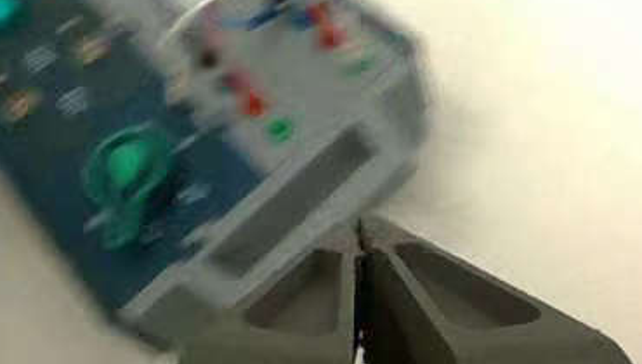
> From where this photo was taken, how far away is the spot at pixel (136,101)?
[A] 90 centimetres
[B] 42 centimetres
B
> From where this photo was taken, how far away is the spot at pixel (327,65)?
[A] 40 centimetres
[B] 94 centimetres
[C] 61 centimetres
A
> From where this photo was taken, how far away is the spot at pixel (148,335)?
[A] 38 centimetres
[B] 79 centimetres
A
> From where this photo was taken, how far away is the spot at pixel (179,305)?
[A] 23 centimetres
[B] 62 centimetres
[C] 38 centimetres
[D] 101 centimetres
C
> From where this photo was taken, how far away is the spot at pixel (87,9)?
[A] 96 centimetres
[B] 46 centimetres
B
